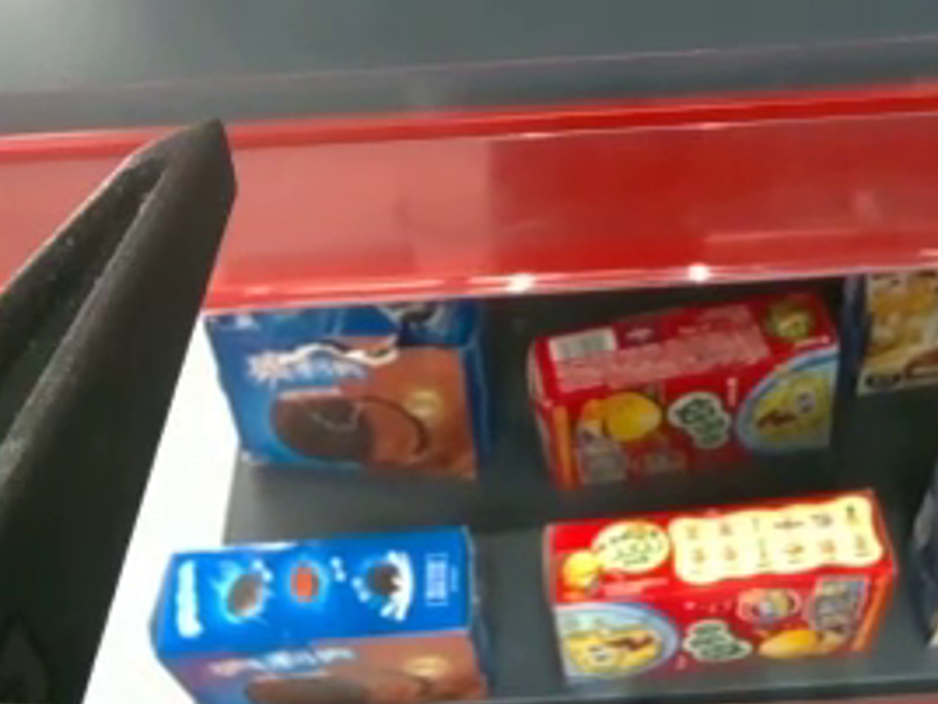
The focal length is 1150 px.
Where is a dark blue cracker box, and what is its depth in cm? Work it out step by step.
Position in the image: (316, 628)
Opposite edges: (156, 645), (477, 616)
Apparent span = √((477 - 156)² + (645 - 616)²) = 322 px
True span ≈ 13.3 cm
Depth = focal length · true span / apparent span = 1150 · 13.3 / 322 = 47.5 cm
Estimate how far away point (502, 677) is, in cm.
52.5
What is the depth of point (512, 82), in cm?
22.5
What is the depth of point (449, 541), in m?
0.488
